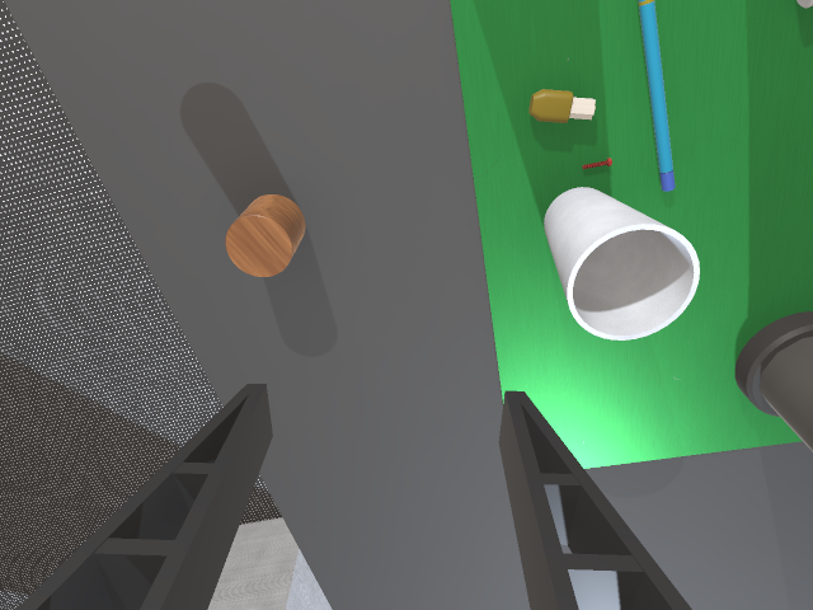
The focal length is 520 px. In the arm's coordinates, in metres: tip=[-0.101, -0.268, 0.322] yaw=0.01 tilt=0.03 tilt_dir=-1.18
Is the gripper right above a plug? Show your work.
Plug: at (560, 106)
Going straight down, the gripper lands at: (404, 158)
Offset right in the picture ≈ 0.095 m
Offset up in the picture ≈ 0.037 m
Picture right, in the arm's axes = (cos(yaw), sin(yaw)) = (cos(0.01), sin(0.01)) = (1.000, 0.010)
Picture up, in the arm's axes = (-sin(yaw), cos(yaw)) = (-0.010, 1.000)
Move = offset right × picture right + offset up × picture up = 0.095 × (1.000, 0.010) + 0.037 × (-0.010, 1.000) = (0.095, 0.038) m
Goal = tip + move = (-0.101, -0.268) + (0.095, 0.038) = (-0.006, -0.230) m
Length of the move = √(0.095² + 0.038²) = 0.102 m
Lined up (within 0.02 m)? 0.102 ≥ 0.02, so no
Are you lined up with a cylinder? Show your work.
Cylinder: at (266, 235)
Going straight down, the gripper lands at: (404, 158)
Offset right in the picture ≈ -0.086 m
Offset up in the picture ≈ -0.038 m
Picture right, in the arm's axes = (cos(yaw), sin(yaw)) = (cos(0.01), sin(0.01)) = (1.000, 0.010)
Picture up, in the arm's axes = (-sin(yaw), cos(yaw)) = (-0.010, 1.000)
Move = offset right × picture right + offset up × picture up = -0.086 × (1.000, 0.010) + (-0.038) × (-0.010, 1.000) = (-0.086, -0.039) m
Goal = tip + move = (-0.101, -0.268) + (-0.086, -0.039) = (-0.187, -0.307) m
Length of the move = √((-0.086)² + (-0.039)²) = 0.094 m
Lined up (within 0.02 m)? 0.094 ≥ 0.02, so no
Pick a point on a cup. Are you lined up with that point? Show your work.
Cup: at (621, 268)
Going straight down, the gripper lands at: (404, 158)
Offset right in the picture ≈ 0.141 m
Offset up in the picture ≈ -0.057 m
Picture right, in the arm's axes = (cos(yaw), sin(yaw)) = (cos(0.01), sin(0.01)) = (1.000, 0.010)
Picture up, in the arm's axes = (-sin(yaw), cos(yaw)) = (-0.010, 1.000)
Move = offset right × picture right + offset up × picture up = 0.141 × (1.000, 0.010) + (-0.057) × (-0.010, 1.000) = (0.142, -0.056) m
Goal = tip + move = (-0.101, -0.268) + (0.142, -0.056) = (0.041, -0.324) m
Length of the move = √(0.142² + (-0.056)²) = 0.153 m
Lined up (within 0.02 m)? 0.153 ≥ 0.02, so no
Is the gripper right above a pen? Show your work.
Pen: at (657, 93)
Going straight down, the gripper lands at: (404, 158)
Offset right in the picture ≈ 0.154 m
Offset up in the picture ≈ 0.044 m
Picture right, in the arm's axes = (cos(yaw), sin(yaw)) = (cos(0.01), sin(0.01)) = (1.000, 0.010)
Picture up, in the arm's axes = (-sin(yaw), cos(yaw)) = (-0.010, 1.000)
Move = offset right × picture right + offset up × picture up = 0.154 × (1.000, 0.010) + 0.044 × (-0.010, 1.000) = (0.154, 0.046) m
Goal = tip + move = (-0.101, -0.268) + (0.154, 0.046) = (0.053, -0.222) m
Length of the move = √(0.154² + 0.046²) = 0.161 m
Lined up (within 0.02 m)? 0.161 ≥ 0.02, so no
